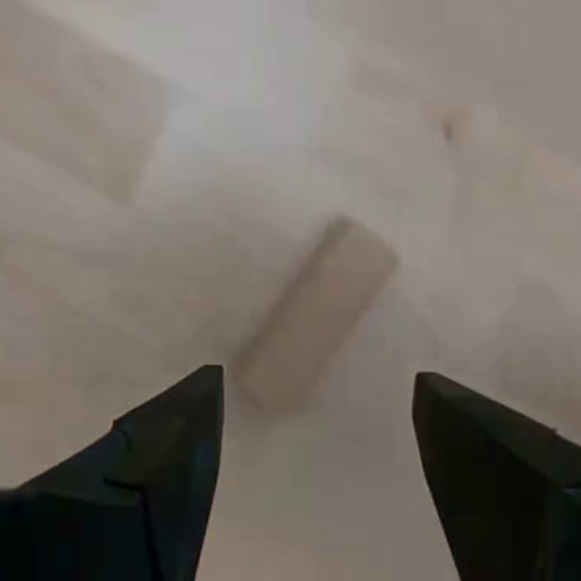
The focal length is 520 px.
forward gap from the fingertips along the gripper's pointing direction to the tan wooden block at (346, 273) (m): 0.10
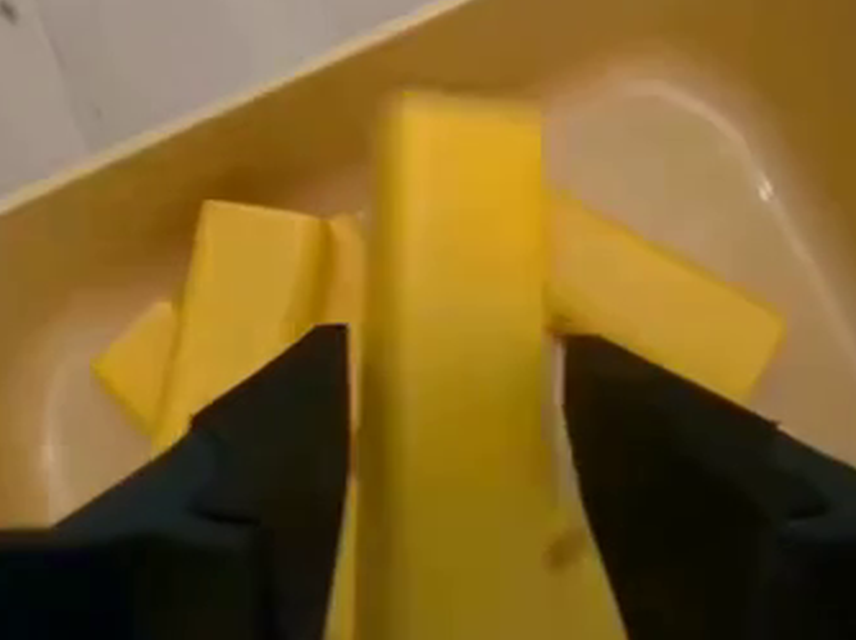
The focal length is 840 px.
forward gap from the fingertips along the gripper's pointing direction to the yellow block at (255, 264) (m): 0.05
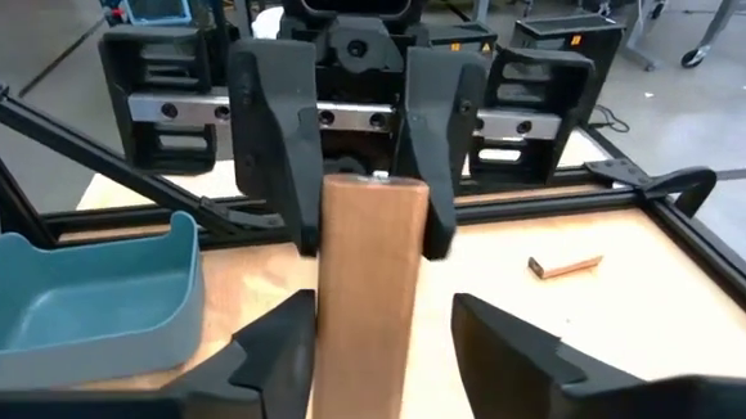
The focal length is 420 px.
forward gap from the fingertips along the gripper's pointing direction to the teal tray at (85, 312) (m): 0.27
